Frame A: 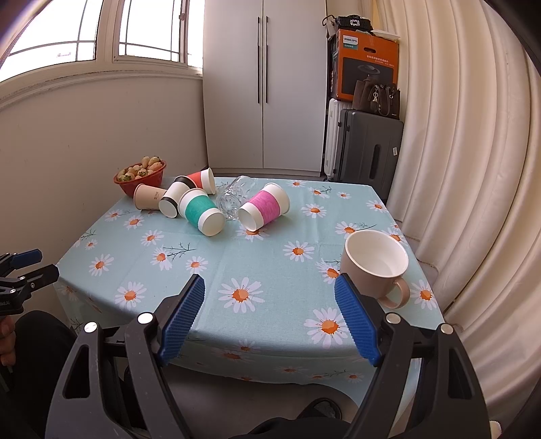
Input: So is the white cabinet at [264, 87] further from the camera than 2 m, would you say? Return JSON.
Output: {"answer": false}
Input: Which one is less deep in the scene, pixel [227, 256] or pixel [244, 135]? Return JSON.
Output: {"answer": "pixel [227, 256]"}
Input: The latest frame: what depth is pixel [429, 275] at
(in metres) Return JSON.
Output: {"answer_m": 0.832}
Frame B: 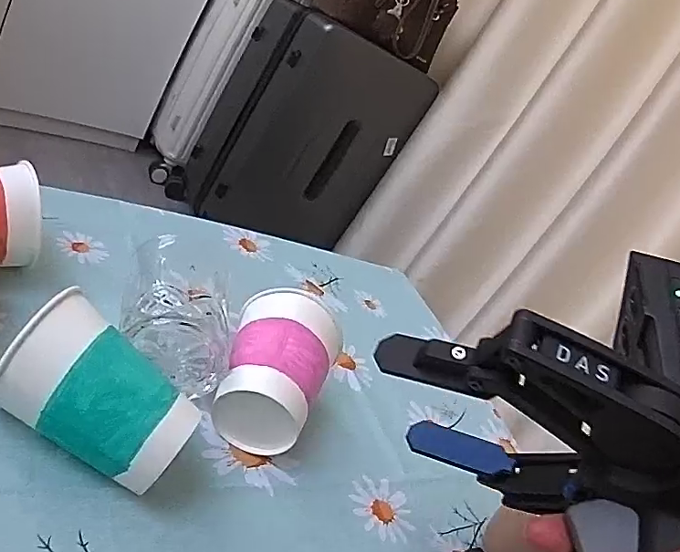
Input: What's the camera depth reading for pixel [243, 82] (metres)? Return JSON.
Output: {"answer_m": 1.303}
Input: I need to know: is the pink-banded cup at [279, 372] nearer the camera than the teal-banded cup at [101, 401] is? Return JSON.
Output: {"answer": false}
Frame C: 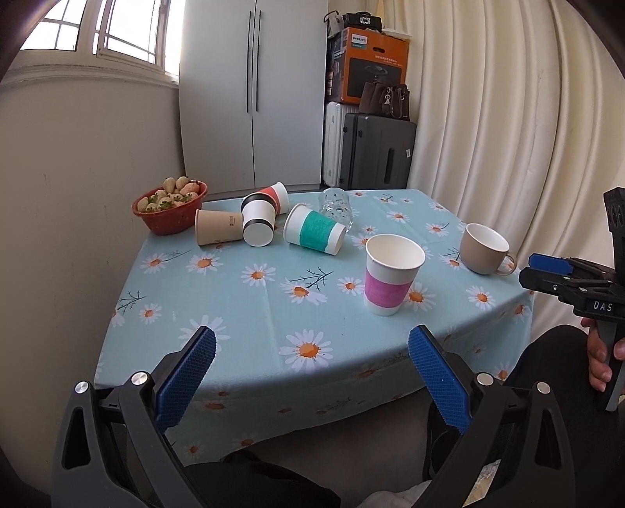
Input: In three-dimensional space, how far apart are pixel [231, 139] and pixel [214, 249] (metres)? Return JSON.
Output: {"answer_m": 1.362}
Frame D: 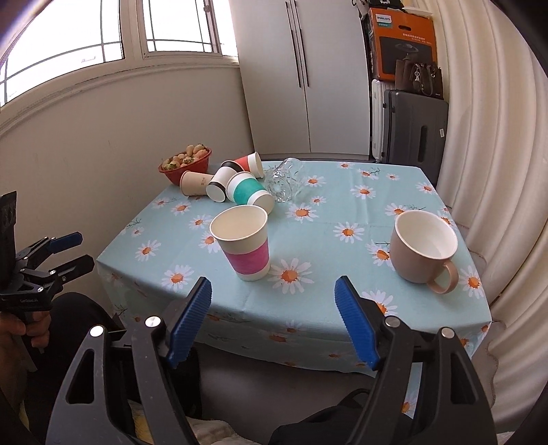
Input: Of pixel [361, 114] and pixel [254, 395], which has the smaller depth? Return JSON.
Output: {"answer": "pixel [254, 395]"}
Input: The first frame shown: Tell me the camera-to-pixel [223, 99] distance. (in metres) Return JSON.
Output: {"answer_m": 1.458}
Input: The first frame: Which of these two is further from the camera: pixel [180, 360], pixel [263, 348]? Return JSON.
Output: {"answer": "pixel [180, 360]"}
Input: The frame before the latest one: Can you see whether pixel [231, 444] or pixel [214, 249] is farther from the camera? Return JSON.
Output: {"answer": "pixel [214, 249]"}
